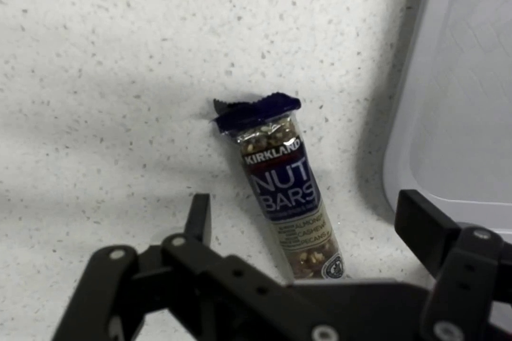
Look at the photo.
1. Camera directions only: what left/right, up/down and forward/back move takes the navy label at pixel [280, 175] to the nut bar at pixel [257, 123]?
left 13 millimetres / up 27 millimetres / back 7 millimetres
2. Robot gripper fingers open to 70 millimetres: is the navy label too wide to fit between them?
no
